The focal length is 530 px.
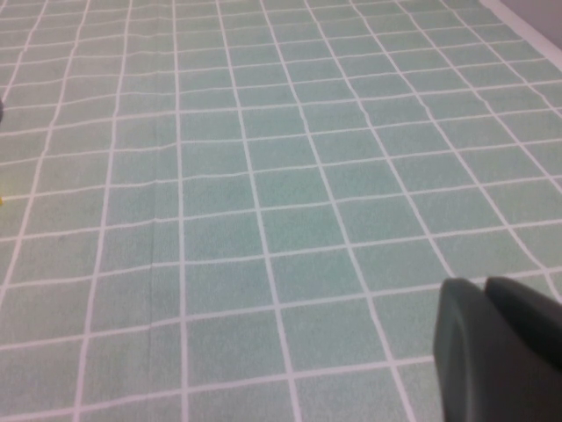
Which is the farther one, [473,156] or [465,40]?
[465,40]

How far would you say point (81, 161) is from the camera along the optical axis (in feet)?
1.286

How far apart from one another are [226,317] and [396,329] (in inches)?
3.44

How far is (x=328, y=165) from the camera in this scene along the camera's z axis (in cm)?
37.9

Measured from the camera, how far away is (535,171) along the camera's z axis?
0.370 metres

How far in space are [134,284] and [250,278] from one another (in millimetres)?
65

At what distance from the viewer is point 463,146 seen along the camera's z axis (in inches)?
15.51

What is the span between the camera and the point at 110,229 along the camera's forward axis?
0.333m

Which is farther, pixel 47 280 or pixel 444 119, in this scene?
pixel 444 119

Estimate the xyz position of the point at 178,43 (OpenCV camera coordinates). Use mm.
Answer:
(-103, -183, 550)

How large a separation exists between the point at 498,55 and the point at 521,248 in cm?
26.6

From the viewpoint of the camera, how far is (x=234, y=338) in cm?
26.8

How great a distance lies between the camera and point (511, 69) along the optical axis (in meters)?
0.484

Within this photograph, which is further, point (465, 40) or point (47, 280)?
point (465, 40)

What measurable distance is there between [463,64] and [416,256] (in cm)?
26.3

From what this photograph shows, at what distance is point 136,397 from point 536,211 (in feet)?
0.853

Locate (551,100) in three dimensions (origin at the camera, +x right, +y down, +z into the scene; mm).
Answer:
(223, -100, 441)

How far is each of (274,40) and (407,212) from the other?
0.291 metres

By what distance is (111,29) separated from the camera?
0.585m

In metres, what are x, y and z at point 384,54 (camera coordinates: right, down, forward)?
(0.101, -0.161, 0.515)

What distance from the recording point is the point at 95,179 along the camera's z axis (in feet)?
1.226
